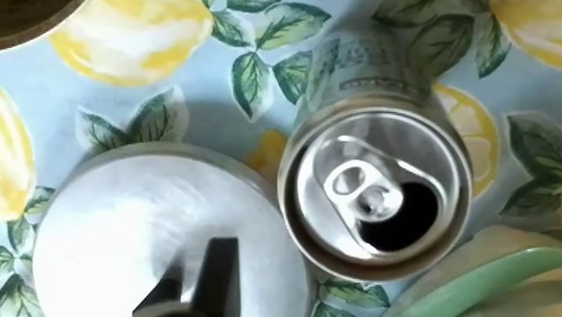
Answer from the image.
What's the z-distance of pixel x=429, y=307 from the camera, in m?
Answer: 0.275
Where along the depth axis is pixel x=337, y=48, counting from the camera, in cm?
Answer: 28.5
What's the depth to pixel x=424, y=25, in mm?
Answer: 313
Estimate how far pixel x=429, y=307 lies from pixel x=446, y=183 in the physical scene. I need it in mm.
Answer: 113
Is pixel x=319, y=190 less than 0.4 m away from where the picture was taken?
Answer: Yes
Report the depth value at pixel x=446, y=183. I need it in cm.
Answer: 17.9
